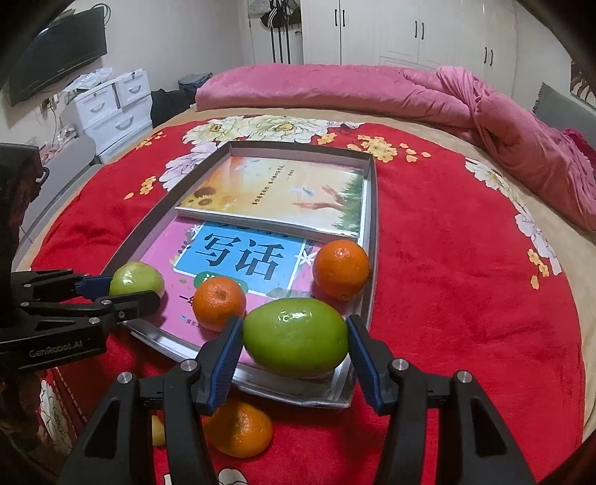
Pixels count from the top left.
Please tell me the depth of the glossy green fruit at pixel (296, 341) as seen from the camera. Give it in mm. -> Looks like 96 mm.
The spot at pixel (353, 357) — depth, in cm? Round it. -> Its depth is about 10 cm.
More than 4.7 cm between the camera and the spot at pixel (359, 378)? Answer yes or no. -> Yes.
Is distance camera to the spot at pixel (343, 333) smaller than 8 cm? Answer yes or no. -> No.
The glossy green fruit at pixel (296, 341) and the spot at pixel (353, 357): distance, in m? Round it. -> Somewhere around 0.03 m.
